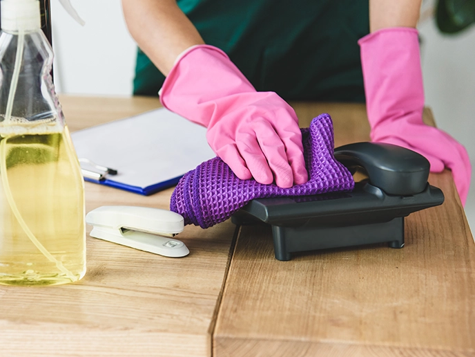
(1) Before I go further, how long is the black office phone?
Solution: Roughly 19.7 cm.
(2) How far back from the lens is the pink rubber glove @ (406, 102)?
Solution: About 132.9 cm from the camera.
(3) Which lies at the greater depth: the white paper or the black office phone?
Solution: It's the white paper.
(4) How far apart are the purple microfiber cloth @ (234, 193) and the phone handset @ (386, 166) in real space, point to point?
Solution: That's roughly 15.5 cm.
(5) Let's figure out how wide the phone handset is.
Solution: 4.6 cm, roughly.
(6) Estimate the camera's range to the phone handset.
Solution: The camera is 95.9 cm from the phone handset.
